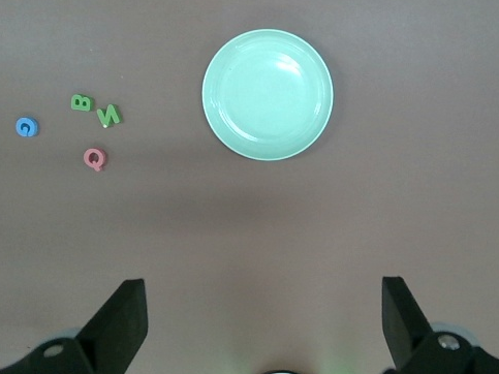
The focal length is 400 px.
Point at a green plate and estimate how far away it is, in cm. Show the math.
Position in the image: (269, 93)
Edges: (268, 29), (268, 160)
Size in pixels = 160 - 29 = 131 px
Real size ≈ 19.9 cm
Depth = focal length * real size / size in pixels = 400 * 19.9 / 131 = 60.8 cm
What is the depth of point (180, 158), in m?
0.649
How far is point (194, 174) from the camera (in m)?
0.652
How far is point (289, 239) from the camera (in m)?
0.662
